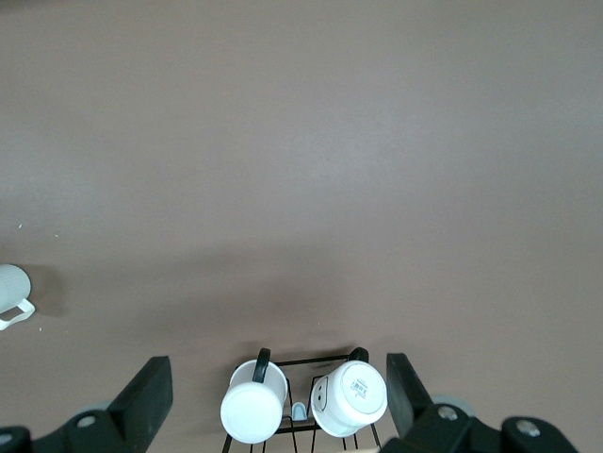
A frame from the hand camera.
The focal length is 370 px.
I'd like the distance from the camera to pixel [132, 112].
60.7 centimetres

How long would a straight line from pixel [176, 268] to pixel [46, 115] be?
33.5 centimetres

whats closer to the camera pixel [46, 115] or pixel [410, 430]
pixel [410, 430]

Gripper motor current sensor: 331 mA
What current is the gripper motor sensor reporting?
331 mA

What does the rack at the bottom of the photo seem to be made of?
It seems to be made of metal wire with a dark finish.

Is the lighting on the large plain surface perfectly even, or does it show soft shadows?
It shows soft shadows

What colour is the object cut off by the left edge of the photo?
White

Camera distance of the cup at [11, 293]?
59.1 centimetres

